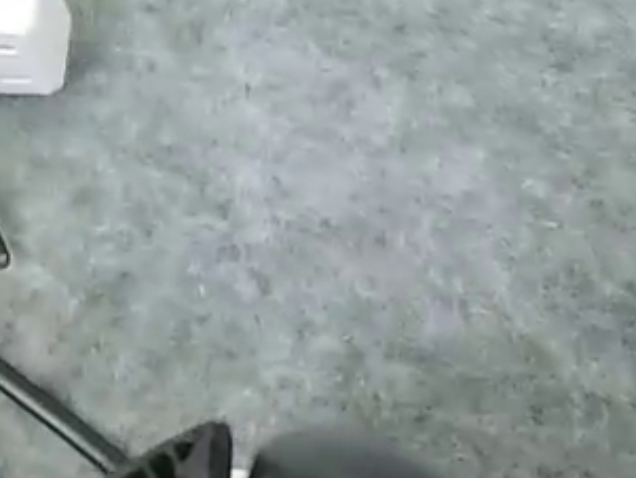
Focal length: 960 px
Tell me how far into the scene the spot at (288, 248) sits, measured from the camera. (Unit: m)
roughly 0.215 m
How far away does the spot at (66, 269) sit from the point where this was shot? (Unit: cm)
roughly 20.9 cm
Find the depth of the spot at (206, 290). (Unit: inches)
roughly 8.3 in
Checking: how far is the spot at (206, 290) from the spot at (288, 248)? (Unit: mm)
roughly 21 mm
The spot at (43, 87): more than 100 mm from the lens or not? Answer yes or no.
yes
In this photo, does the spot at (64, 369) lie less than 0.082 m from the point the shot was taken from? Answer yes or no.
no
